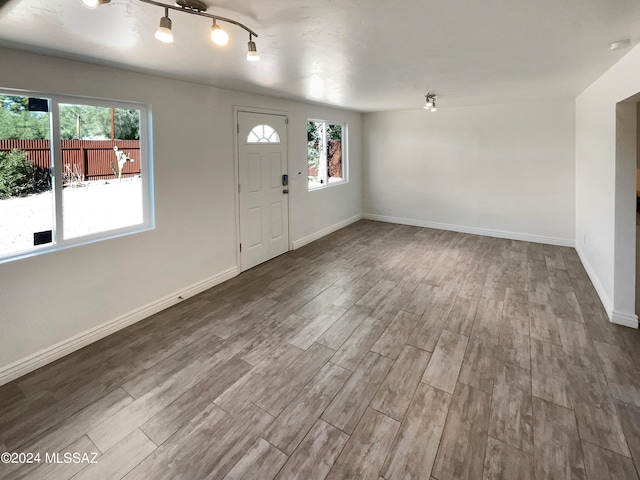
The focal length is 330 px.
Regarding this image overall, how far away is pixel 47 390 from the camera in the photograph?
89.7 inches

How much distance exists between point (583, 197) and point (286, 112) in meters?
4.38

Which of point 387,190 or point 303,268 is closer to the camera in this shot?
point 303,268

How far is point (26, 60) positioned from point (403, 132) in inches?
229

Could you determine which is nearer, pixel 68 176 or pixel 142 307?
pixel 68 176

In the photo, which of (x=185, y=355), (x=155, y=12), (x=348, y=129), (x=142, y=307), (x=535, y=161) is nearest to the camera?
(x=155, y=12)

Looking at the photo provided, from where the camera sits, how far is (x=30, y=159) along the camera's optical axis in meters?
2.49

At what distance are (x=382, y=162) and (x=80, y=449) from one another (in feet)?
21.4

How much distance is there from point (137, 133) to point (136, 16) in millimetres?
1561

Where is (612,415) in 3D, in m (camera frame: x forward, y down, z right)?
(1.97, 1.04, 1.74)

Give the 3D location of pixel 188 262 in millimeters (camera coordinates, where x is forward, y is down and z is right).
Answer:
(3697, 252, -1470)

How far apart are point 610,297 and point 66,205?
16.2ft

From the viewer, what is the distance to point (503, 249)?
532cm

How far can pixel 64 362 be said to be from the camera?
8.49 ft

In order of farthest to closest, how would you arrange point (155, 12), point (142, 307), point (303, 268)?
point (303, 268)
point (142, 307)
point (155, 12)

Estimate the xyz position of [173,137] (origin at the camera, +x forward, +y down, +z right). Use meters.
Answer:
(3.39, -1.05, -1.50)

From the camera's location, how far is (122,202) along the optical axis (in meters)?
3.14

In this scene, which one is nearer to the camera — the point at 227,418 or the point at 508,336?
the point at 227,418

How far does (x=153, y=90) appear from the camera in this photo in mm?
3148

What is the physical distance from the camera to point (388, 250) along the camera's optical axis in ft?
17.5

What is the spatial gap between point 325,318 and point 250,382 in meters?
1.07

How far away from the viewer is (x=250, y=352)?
2672 mm

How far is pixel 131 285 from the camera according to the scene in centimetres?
315
